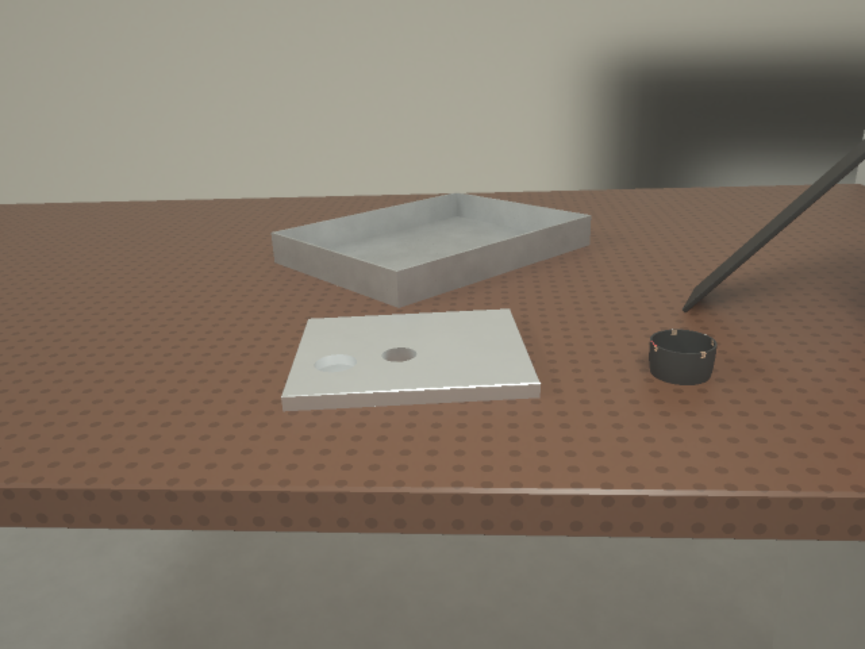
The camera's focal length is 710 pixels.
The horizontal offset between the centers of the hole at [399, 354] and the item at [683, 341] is 19.5 cm.
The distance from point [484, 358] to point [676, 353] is 12.7 cm.
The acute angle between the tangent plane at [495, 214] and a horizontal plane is 90°.
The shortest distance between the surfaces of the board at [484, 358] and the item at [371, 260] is 4.4 cm.
